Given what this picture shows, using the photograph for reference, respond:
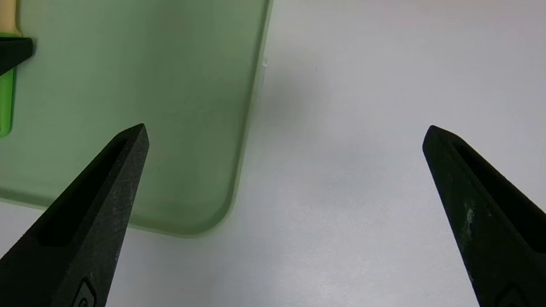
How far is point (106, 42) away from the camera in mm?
269

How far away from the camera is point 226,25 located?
0.272m

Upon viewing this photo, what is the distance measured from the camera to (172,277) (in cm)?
26.9

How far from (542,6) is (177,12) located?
0.277 m

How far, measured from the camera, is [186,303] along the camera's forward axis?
26.9cm

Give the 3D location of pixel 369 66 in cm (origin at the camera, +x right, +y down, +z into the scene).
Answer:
(7.3, -6.6, 27.7)

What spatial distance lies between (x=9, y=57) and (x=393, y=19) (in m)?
0.278

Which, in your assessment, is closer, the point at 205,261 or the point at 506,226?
the point at 506,226

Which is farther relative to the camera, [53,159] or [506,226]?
[53,159]

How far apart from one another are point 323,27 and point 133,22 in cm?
14.4

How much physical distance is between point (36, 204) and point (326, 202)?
221mm

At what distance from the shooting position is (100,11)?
0.882 feet

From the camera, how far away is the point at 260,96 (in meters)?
0.274

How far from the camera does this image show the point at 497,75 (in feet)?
0.920

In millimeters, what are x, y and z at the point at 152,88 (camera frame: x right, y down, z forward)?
(-92, -49, 269)

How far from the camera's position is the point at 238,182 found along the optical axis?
270 mm

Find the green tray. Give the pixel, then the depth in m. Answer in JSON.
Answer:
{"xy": [127, 61], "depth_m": 0.269}
